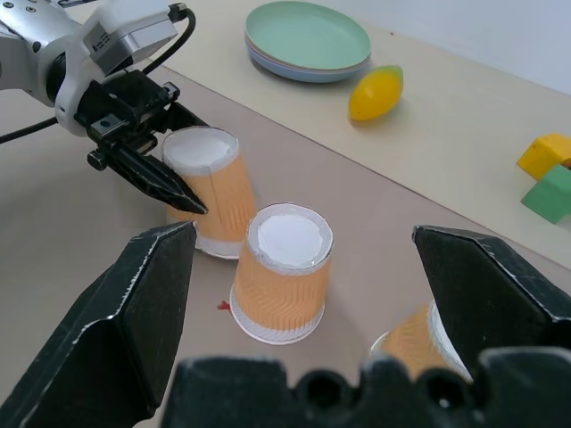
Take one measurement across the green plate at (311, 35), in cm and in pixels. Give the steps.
Real size: about 19.0 cm
Opposite edges: (246, 26), (369, 44)
Size in pixels = sqrt((369 - 246)^2 + (44 - 26)^2) = 124 px
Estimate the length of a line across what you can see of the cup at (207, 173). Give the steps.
Real size: about 9.9 cm
Opposite edges: (204, 127), (215, 255)
Size in pixels = sqrt((215 - 204)^2 + (255 - 127)^2) = 128 px
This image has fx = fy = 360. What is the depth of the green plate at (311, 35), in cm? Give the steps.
Depth = focal length * real size / size in pixels = 360 * 19.0 / 124 = 55.2 cm
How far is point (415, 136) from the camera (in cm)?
45.5
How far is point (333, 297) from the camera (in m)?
0.29
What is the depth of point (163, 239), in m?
0.08
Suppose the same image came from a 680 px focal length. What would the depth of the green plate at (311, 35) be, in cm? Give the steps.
Depth = focal length * real size / size in pixels = 680 * 19.0 / 124 = 104.2 cm
